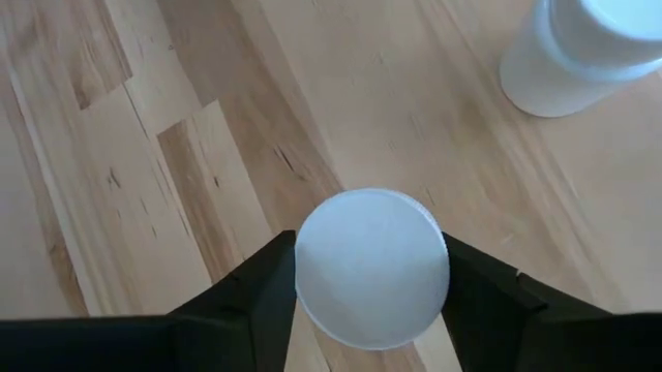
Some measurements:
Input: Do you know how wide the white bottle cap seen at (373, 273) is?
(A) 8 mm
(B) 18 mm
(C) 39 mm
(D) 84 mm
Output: C
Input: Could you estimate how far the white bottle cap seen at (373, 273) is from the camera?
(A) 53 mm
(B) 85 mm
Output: B
